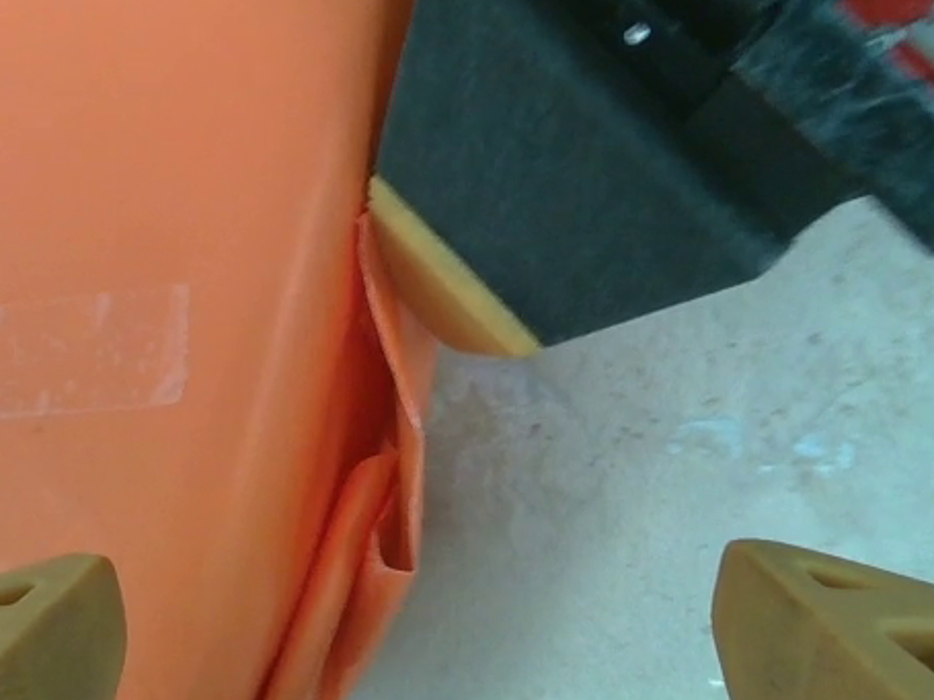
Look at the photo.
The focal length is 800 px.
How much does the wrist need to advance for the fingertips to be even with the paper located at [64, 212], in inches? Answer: 2.1 inches
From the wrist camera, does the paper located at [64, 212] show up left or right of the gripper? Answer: left
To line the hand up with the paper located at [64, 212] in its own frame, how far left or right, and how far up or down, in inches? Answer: left 2.2 inches, up 1.0 inches
